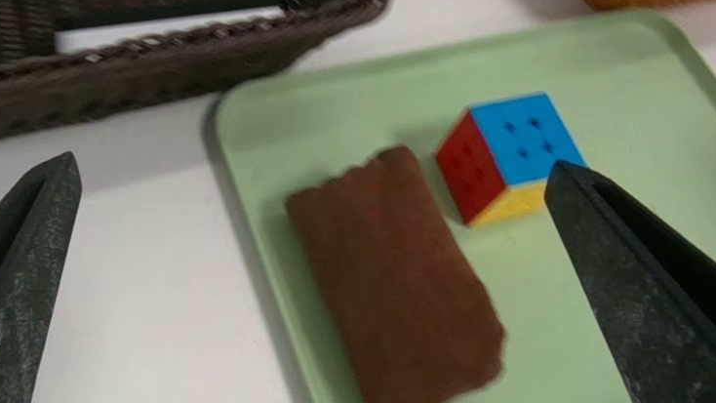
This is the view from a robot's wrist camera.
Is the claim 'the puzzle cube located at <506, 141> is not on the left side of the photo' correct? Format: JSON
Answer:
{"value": "yes"}
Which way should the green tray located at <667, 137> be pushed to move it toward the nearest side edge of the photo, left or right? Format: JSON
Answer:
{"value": "right"}
